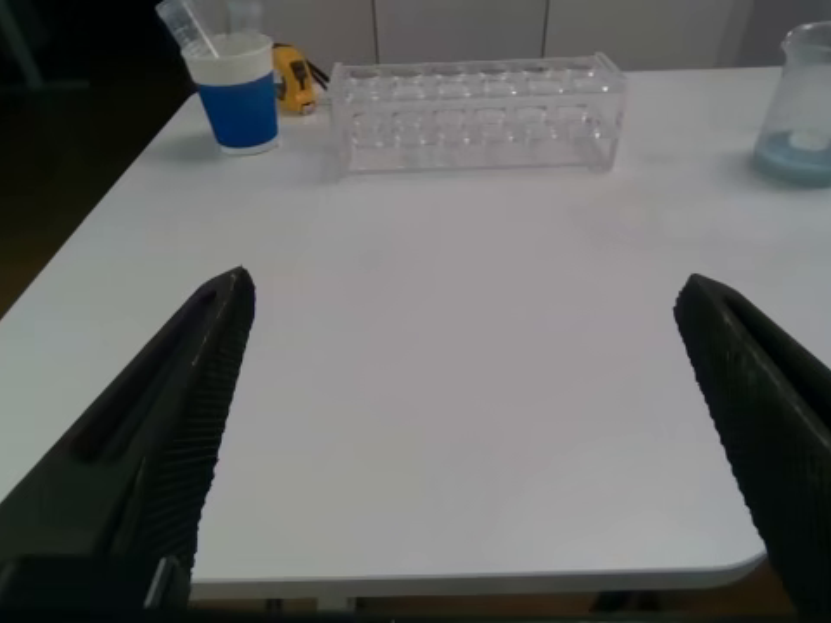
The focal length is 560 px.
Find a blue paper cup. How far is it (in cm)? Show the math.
Location: (232, 77)
Endpoints: (226, 36), (235, 155)
Size in the image = sqrt((235 - 226)**2 + (155 - 36)**2) = 119 px
Physical size ~ 10.1 cm
Distance = focal length * physical size / size in the image = 560 * 10.1 / 119 = 47.5 cm
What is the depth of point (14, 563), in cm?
6.0
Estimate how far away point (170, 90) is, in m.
2.85
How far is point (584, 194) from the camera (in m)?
0.45
